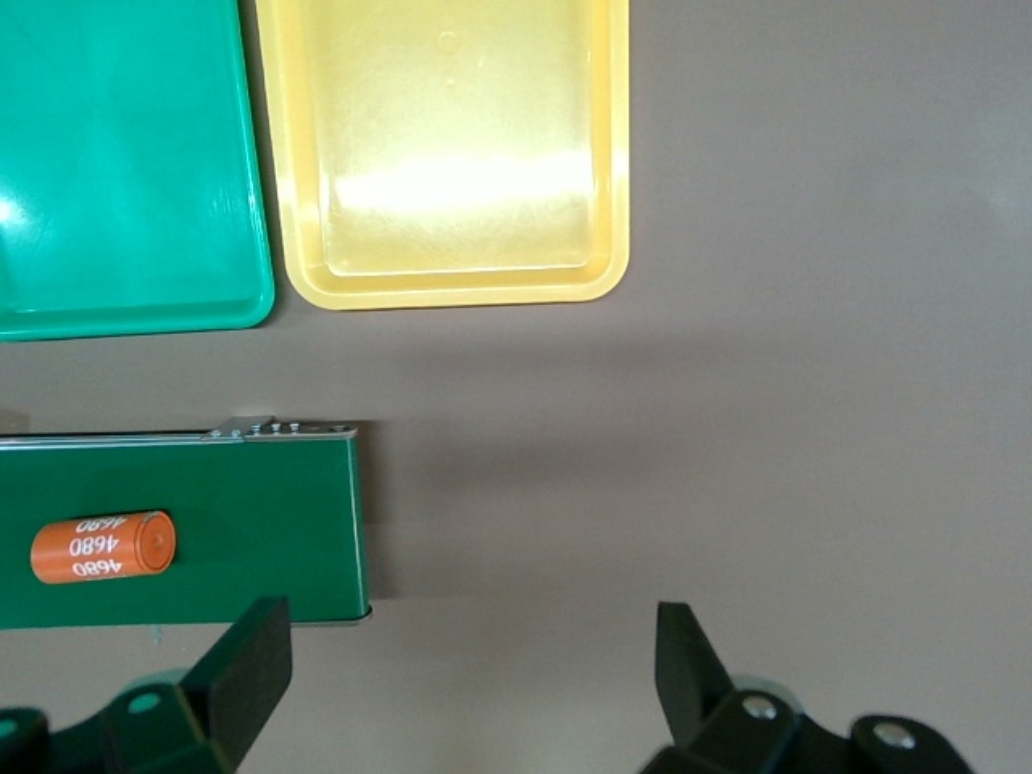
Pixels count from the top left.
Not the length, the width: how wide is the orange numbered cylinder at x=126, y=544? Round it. It measures about 4 centimetres.
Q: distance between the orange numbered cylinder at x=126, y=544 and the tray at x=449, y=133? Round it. Just about 39 centimetres.
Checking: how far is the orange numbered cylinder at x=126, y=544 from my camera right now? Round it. The camera is 45 centimetres from the orange numbered cylinder at x=126, y=544.
